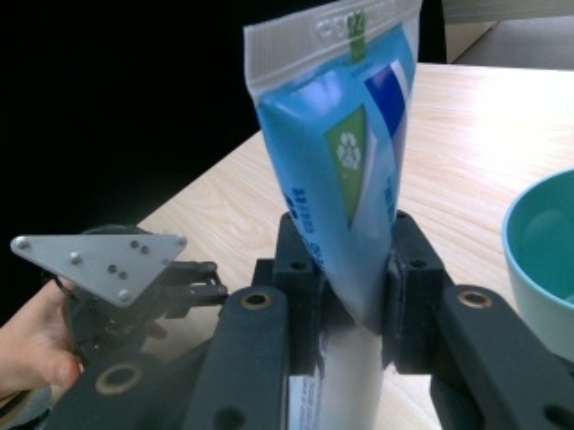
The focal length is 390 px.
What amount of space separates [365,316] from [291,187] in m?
0.035

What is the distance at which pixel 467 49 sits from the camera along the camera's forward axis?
1.911 m

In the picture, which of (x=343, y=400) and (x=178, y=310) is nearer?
(x=343, y=400)

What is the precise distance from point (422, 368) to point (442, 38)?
1.469 m

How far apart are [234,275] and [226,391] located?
1.164ft

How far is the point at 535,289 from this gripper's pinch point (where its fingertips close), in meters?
0.093

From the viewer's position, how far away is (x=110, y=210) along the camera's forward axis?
124.4 cm

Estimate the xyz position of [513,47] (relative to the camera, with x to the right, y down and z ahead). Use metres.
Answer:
(1.049, -0.776, 1.730)

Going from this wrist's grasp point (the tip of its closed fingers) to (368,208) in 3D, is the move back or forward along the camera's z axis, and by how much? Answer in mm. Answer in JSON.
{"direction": "back", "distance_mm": 39}

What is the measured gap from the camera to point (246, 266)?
404 millimetres

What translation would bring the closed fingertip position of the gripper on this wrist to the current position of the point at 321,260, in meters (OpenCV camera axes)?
(-0.008, 0.003, -0.035)

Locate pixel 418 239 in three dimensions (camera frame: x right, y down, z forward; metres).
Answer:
(0.030, 0.005, 0.086)

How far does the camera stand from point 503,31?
1878mm

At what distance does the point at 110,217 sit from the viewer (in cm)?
124.7

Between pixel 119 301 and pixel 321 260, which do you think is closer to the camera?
pixel 321 260

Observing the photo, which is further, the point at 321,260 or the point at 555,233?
the point at 555,233

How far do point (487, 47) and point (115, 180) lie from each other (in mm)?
1777

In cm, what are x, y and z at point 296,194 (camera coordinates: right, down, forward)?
(0.2, -0.4, 6.9)

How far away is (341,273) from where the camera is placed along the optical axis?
0.078 meters

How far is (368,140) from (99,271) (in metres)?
0.212

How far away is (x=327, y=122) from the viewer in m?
0.062

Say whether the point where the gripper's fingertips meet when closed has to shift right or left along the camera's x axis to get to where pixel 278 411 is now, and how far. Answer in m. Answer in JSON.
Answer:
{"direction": "left", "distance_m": 0.016}

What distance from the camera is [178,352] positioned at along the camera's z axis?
36.2 centimetres

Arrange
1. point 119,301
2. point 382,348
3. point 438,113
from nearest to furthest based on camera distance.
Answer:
1. point 382,348
2. point 119,301
3. point 438,113

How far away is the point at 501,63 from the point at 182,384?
202.2cm

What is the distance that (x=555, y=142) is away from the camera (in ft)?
1.091

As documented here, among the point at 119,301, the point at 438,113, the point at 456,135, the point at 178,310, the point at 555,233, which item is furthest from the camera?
the point at 438,113
